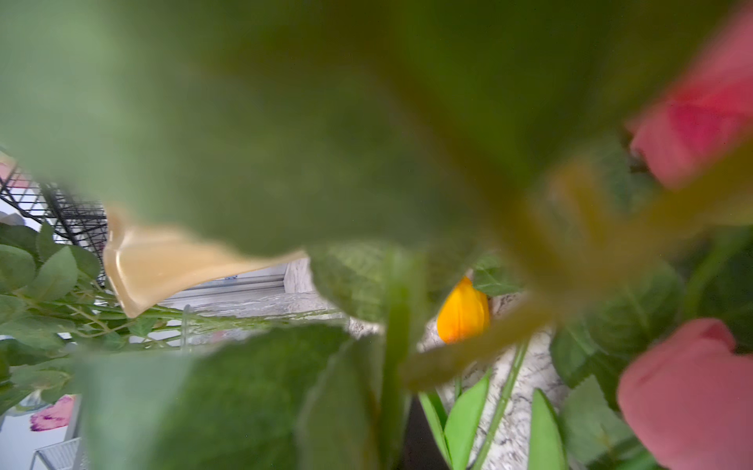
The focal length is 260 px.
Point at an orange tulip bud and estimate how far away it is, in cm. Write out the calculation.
Position in the image: (464, 311)
Endpoints: (441, 338), (484, 293)
Span in pixels = sqrt((484 - 441)^2 + (338 - 293)^2) = 62 px
True span: about 4.1 cm
Distance = focal length * true span / span in pixels = 260 * 4.1 / 62 = 17.2 cm
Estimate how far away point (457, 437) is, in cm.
18.8
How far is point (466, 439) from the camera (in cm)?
18.2
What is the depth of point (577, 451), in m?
0.115
